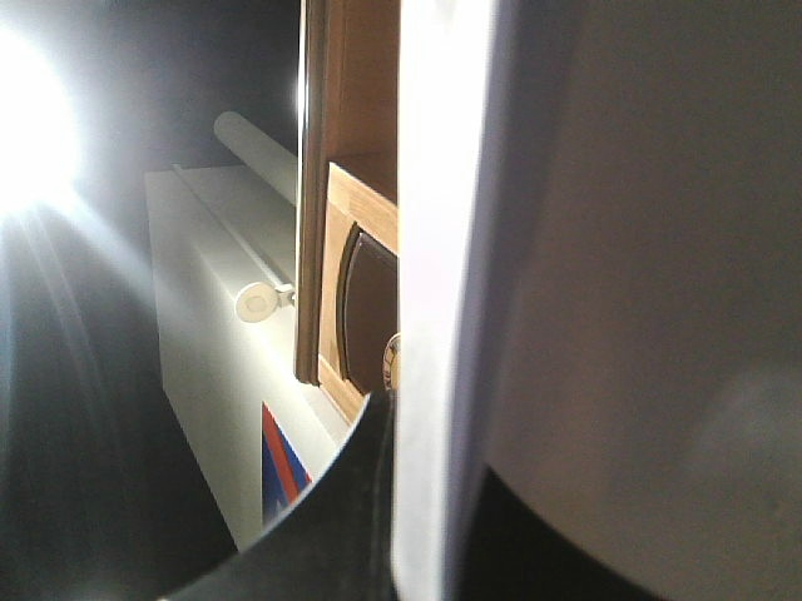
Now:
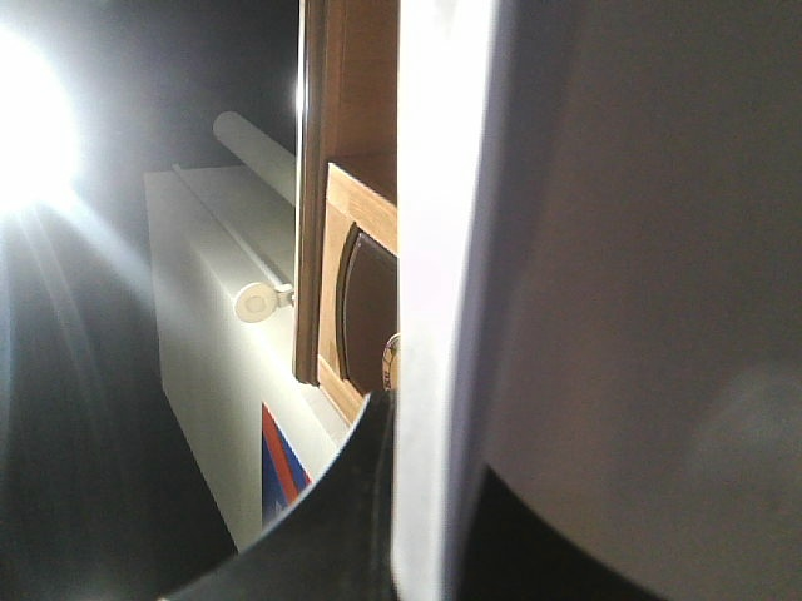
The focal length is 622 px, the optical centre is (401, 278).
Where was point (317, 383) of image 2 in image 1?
[318, 383]
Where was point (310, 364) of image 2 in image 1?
[310, 364]
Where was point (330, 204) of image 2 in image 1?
[331, 204]
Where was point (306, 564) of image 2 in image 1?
on the gripper
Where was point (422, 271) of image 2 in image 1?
[429, 268]
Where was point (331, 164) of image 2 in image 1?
[332, 164]
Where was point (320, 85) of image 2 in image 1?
[321, 85]
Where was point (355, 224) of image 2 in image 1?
[356, 224]
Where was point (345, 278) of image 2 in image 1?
[345, 278]
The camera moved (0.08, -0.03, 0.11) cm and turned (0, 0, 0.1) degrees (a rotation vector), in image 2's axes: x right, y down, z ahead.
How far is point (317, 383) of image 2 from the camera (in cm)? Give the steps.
Match in image 1: (318, 383)
Lens distortion: small
With the camera's turn undone = (318, 383) rotated by (0, 0, -0.1) degrees = (318, 383)
Shift in x = 318 - 317 = 1 px, too small to triangulate
Depth ≈ 129.5 cm
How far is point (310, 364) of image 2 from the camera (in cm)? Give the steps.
Match in image 1: (310, 364)
Lens distortion: small
With the camera's turn undone = (310, 364) rotated by (0, 0, -0.1) degrees = (310, 364)
Shift in x = 310 - 310 = 0 px, too small to triangulate
Depth ≈ 128.0 cm
